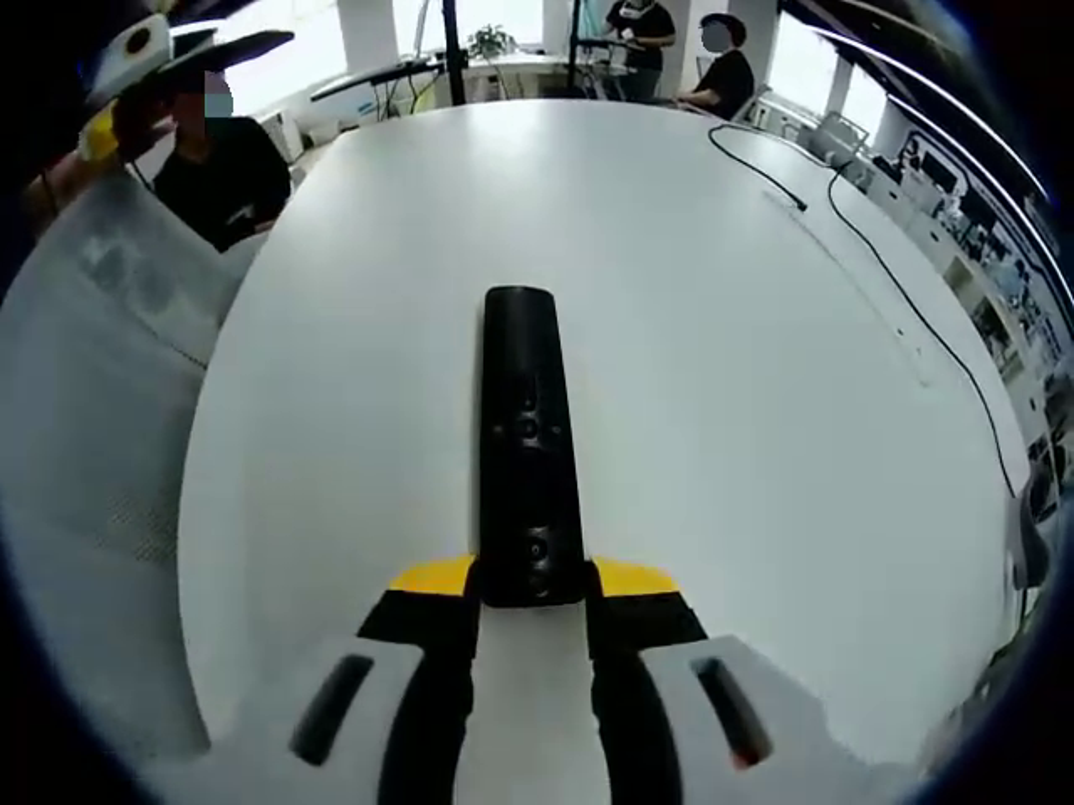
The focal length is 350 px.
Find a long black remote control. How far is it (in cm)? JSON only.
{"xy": [531, 560], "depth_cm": 11.0}
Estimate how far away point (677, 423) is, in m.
0.156
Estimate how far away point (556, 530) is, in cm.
11.7
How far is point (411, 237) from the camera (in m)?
0.236
